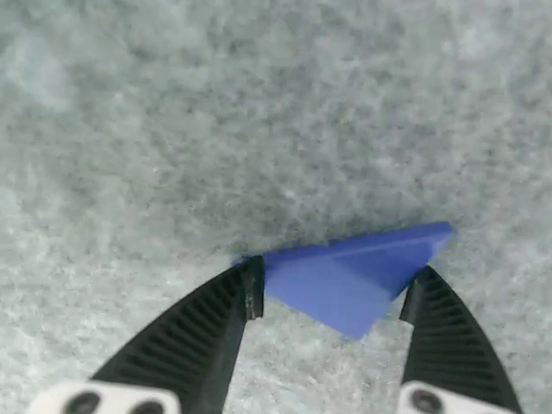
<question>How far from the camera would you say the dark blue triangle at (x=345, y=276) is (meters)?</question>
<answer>0.114 meters.</answer>
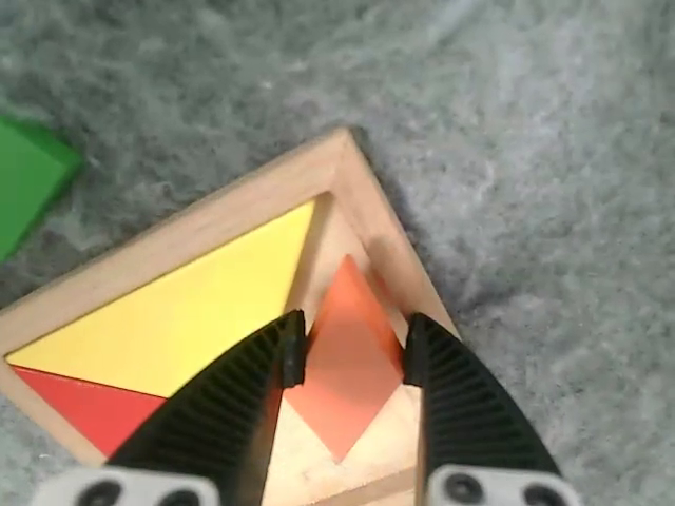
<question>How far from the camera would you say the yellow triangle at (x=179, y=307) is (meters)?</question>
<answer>0.125 meters.</answer>
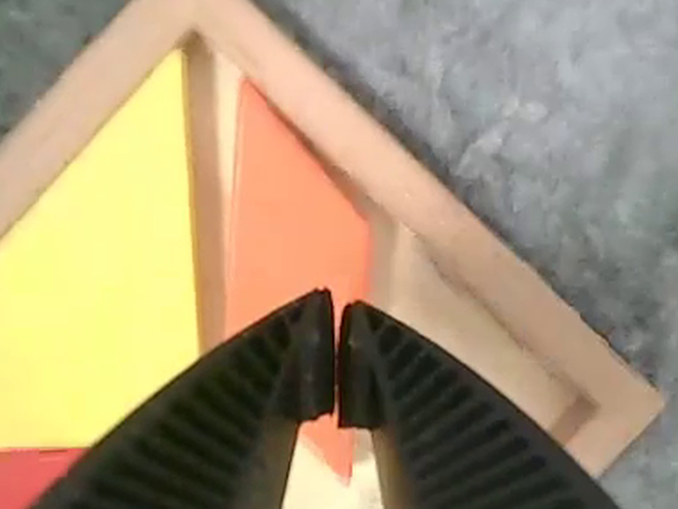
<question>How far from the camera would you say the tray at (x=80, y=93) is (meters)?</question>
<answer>0.142 meters.</answer>
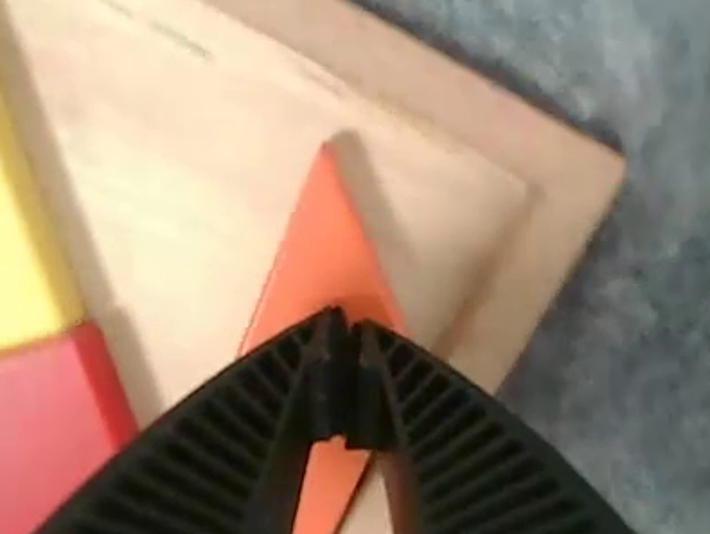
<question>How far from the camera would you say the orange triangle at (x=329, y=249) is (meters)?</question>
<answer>0.124 meters.</answer>
